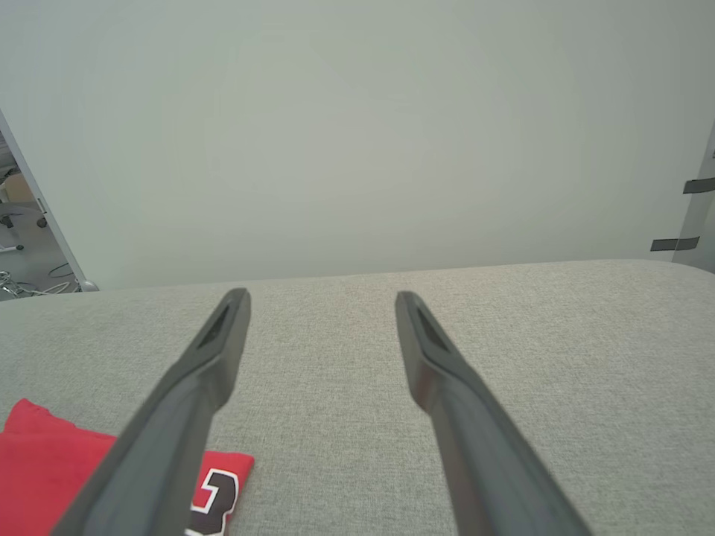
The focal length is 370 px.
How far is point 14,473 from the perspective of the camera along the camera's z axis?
0.207 meters

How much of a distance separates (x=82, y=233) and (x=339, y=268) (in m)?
0.593

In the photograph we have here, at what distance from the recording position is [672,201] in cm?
58.8

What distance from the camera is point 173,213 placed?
2.264 feet

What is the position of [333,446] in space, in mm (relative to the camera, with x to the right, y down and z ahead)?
(-17, 119, 243)

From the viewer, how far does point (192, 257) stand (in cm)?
74.0

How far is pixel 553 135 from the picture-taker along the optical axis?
558 mm

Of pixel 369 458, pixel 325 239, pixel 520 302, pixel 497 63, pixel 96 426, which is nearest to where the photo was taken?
pixel 369 458

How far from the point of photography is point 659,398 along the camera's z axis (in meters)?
0.267

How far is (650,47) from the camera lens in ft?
1.619

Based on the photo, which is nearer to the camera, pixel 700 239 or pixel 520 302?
pixel 520 302

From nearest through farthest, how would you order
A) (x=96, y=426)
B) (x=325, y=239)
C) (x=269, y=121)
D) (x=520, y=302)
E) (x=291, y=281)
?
(x=96, y=426) → (x=520, y=302) → (x=291, y=281) → (x=269, y=121) → (x=325, y=239)

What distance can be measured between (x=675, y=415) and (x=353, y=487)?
0.213 m

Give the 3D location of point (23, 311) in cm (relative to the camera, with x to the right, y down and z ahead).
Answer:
(-48.4, 6.4, 46.3)

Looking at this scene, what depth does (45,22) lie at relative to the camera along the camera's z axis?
20.96 inches

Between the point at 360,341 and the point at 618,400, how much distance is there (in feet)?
0.620

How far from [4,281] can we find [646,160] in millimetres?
1992

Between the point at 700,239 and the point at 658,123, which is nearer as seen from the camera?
the point at 658,123

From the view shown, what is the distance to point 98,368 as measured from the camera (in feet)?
1.073

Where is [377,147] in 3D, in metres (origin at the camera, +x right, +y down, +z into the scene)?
(0.031, -0.191, 0.589)

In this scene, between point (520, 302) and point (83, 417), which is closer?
point (83, 417)

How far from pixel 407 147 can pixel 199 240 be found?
0.441m

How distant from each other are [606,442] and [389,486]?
0.136 m
